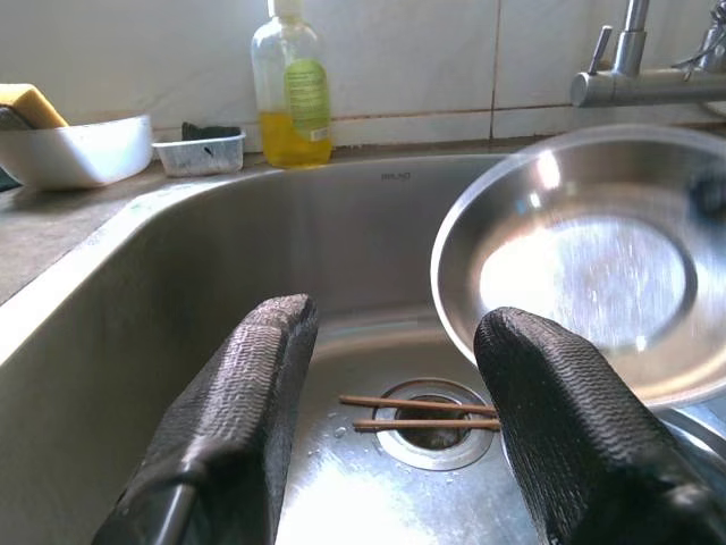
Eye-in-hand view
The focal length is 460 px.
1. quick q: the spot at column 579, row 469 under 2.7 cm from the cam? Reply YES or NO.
NO
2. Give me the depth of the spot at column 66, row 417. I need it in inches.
approx. 8.0 in
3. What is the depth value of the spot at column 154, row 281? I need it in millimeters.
approx. 314 mm
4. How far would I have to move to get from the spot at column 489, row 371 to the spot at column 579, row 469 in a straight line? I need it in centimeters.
approx. 3.6 cm
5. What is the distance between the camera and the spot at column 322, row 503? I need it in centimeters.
approx. 34.6 cm
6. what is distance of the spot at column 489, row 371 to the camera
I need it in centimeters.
approx. 9.7 cm
